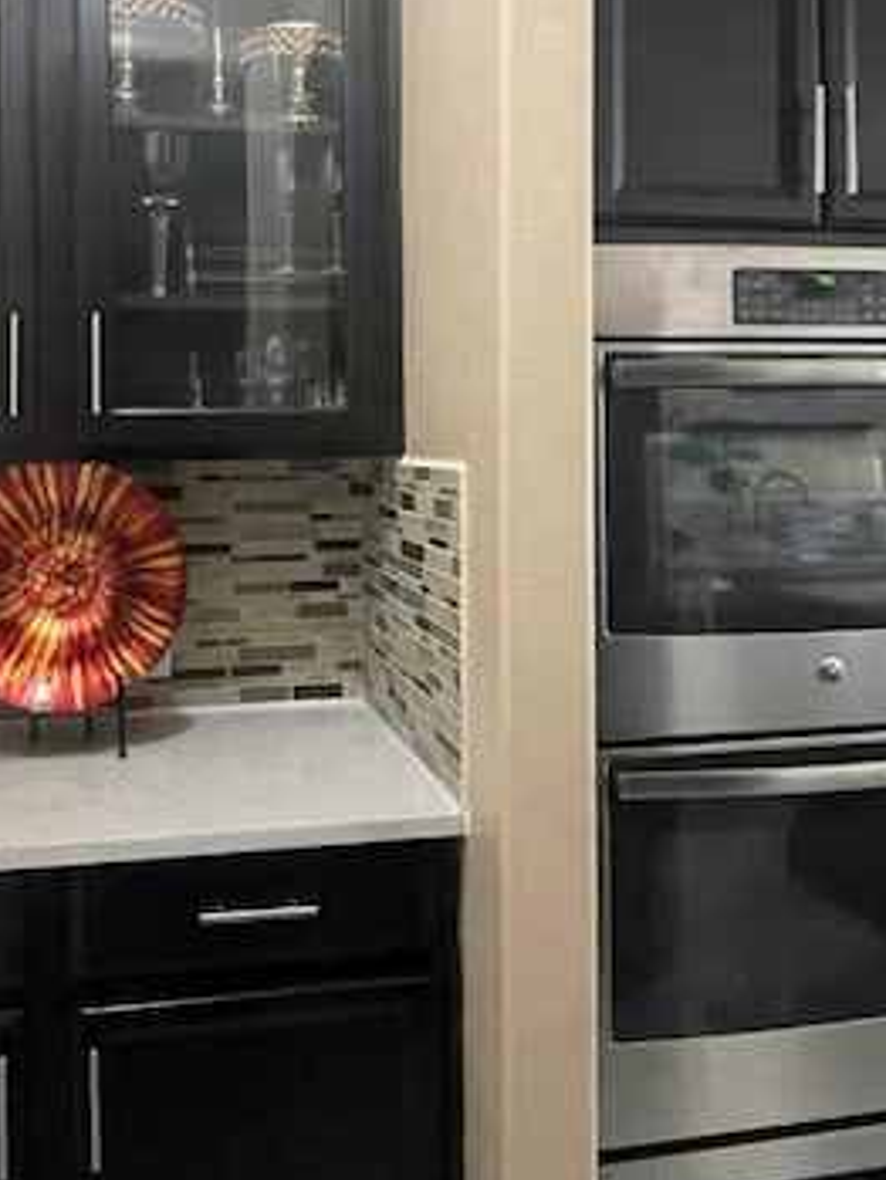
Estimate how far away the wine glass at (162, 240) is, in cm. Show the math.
Edge pixels: (160, 192), (165, 300)
Physical size ≈ 16.6 cm
Size in the image = √((165 − 160)² + (300 − 192)²) = 108 px
Focal length ≈ 1230 px
Depth = focal length × physical size ÷ size in the image = 1230 × 16.6 ÷ 108 = 189.1 cm
